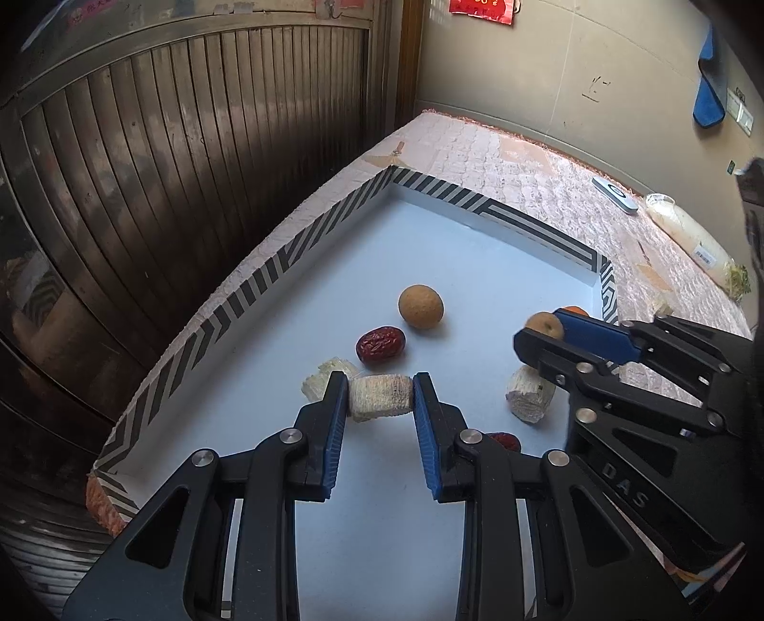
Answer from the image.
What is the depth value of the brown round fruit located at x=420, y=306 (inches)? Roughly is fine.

Around 7 in.

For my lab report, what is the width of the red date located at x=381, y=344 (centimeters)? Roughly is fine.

Around 2 cm, I'd say.

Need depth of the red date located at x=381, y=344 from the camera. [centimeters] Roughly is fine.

Estimated at 16 cm.

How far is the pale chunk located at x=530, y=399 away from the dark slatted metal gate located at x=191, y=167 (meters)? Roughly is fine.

I get 0.35 m.

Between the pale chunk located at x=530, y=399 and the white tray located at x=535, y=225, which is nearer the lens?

That would be the pale chunk.

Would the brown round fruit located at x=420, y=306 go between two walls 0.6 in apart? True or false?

false

